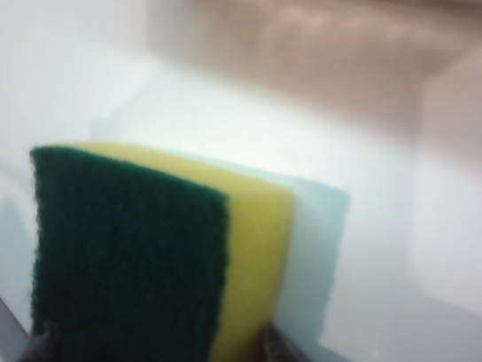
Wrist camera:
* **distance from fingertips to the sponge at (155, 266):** 1.9 cm
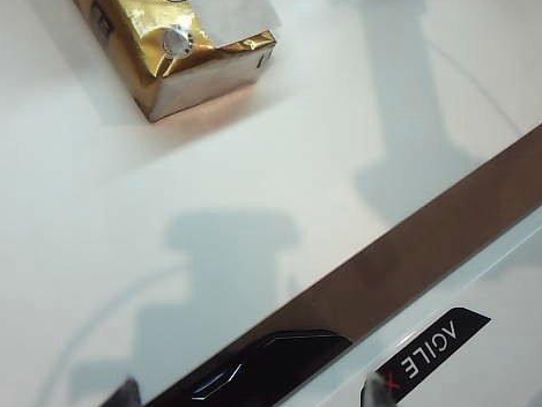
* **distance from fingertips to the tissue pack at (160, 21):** 31.0 cm
